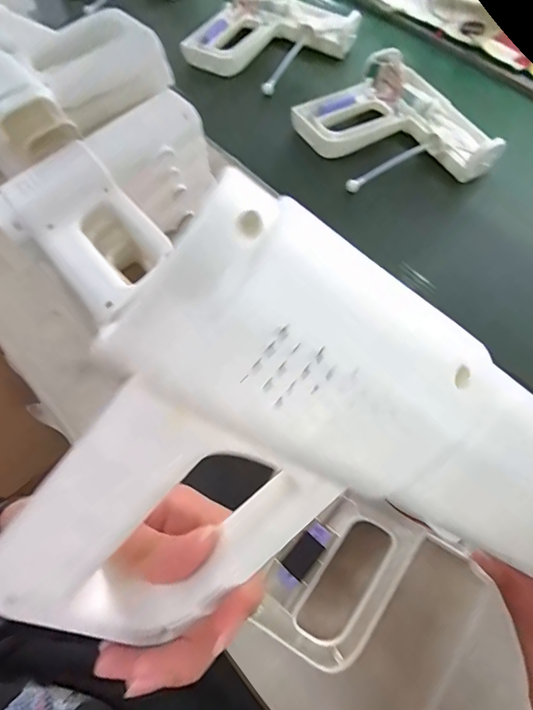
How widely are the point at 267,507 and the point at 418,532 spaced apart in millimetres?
214

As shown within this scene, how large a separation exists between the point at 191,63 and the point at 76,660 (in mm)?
753

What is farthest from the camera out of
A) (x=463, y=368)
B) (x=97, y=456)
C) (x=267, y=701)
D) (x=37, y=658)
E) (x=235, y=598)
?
(x=37, y=658)

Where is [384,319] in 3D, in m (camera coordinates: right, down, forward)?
(0.032, -0.010, 0.114)

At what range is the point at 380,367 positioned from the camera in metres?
0.115

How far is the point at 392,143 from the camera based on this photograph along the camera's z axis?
1.872 ft

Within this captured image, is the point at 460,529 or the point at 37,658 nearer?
the point at 460,529

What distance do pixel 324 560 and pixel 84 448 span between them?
236mm

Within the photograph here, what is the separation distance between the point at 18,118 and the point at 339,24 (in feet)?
1.645

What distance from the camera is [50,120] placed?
0.385 metres

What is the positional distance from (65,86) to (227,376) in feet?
1.417

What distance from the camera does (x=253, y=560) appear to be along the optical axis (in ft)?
0.544

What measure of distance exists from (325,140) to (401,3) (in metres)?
0.381

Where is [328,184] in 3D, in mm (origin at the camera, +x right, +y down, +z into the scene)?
(90, -249, 620)

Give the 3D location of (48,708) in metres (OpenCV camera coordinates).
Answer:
(-0.162, 0.261, 0.314)

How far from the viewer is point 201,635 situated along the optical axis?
0.168 meters

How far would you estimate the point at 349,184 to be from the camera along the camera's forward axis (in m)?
0.519

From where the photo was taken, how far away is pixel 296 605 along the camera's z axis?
1.027 feet

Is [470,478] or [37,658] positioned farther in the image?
[37,658]

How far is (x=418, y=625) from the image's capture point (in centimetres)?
32.0

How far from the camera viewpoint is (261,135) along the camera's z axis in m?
0.656

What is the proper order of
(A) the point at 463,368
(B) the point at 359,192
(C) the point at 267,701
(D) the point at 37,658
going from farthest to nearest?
(B) the point at 359,192, (D) the point at 37,658, (C) the point at 267,701, (A) the point at 463,368

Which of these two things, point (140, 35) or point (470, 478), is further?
point (140, 35)
